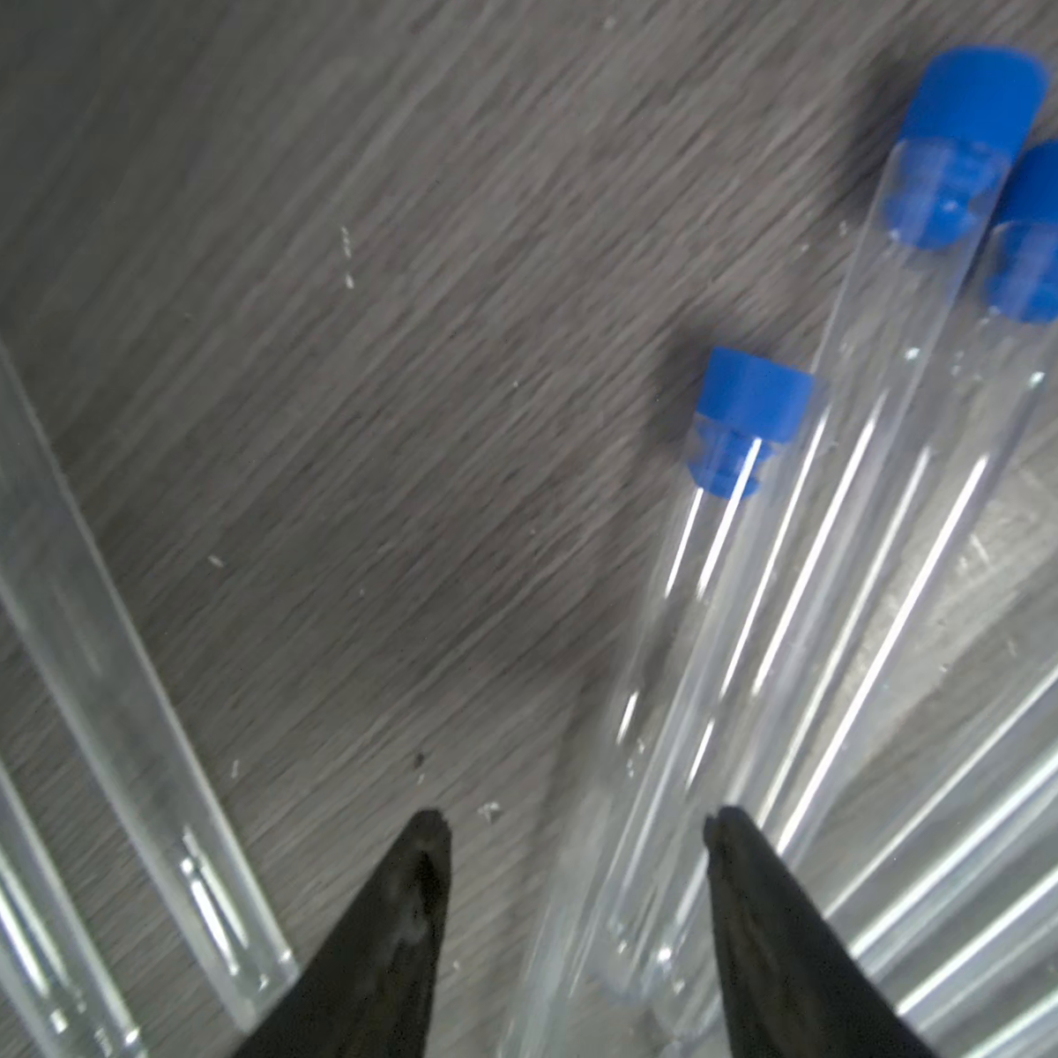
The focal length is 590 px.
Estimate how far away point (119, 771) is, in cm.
12.4
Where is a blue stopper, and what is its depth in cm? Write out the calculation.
Pixel: (755, 398)
Edges: (697, 412), (787, 440)
Size in pixels = √((787 − 697)² + (440 − 412)²) = 94 px
Real size ≈ 1.4 cm
Distance from the camera = focal length × real size ÷ size in pixels = 590 × 1.4 ÷ 94 = 8.8 cm
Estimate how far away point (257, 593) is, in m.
0.11
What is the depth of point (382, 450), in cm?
10.5
